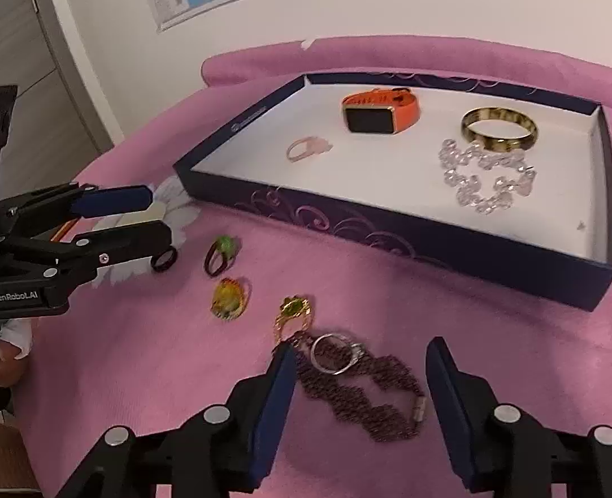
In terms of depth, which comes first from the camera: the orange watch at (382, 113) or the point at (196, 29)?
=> orange watch at (382, 113)
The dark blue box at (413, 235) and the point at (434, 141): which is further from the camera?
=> point at (434, 141)
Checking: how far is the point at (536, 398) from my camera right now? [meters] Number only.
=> 0.102
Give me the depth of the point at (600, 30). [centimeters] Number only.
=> 18.9
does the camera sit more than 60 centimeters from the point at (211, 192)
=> No
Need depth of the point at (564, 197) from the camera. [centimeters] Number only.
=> 16.6
